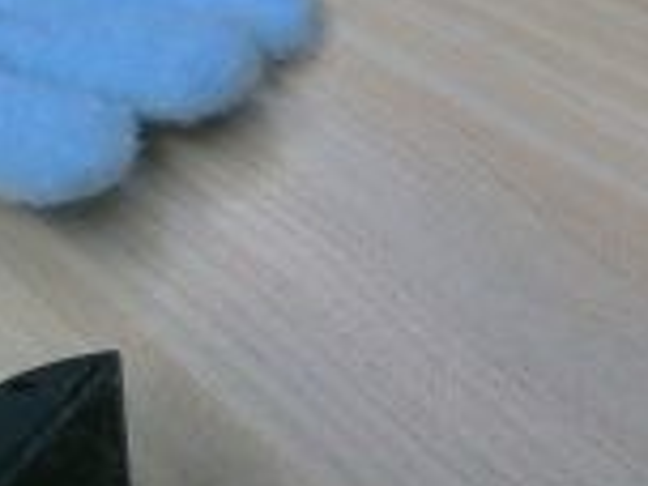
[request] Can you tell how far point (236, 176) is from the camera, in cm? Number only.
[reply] 13.0
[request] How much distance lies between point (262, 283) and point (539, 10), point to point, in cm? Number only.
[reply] 6.2
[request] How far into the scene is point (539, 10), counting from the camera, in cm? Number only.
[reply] 14.3
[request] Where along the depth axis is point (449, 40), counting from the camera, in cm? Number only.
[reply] 14.1
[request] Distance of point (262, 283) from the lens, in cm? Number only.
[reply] 12.0
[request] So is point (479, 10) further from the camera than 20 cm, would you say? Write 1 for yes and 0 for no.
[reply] 0
